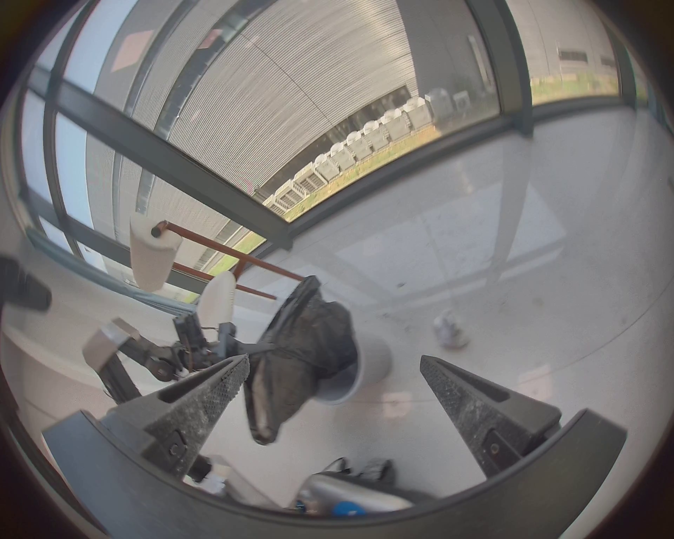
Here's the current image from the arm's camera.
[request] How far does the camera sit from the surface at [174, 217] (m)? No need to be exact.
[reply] ~1.05 m
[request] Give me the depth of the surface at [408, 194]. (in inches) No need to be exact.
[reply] ~30 in
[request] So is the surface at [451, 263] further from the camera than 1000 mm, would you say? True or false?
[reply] false
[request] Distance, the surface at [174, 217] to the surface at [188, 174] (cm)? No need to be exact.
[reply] ~51 cm
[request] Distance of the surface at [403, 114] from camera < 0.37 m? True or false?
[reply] false
